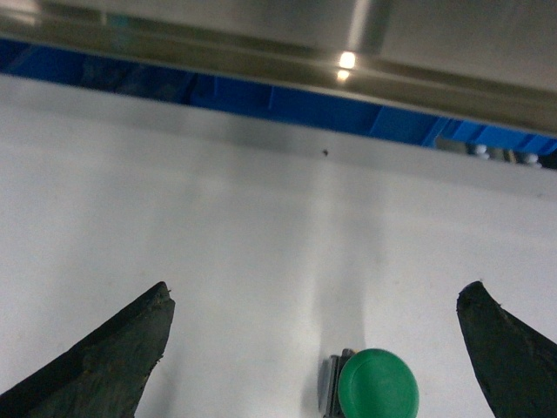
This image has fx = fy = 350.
> Depth of the green button located at x=379, y=385 from the viewer (cm)?
Around 16.0 centimeters
> Give me the direct distance from the point at x=305, y=51 to the green button located at x=379, y=385. Use cm.
Around 19.9 centimeters
> Find the distance between the point at x=408, y=201 and the point at x=53, y=100. Use cm.
Around 33.4 centimeters
> Tell me how far into the scene the point at x=56, y=231 sits, measured from the camera. Use cm.
Around 26.2 centimeters
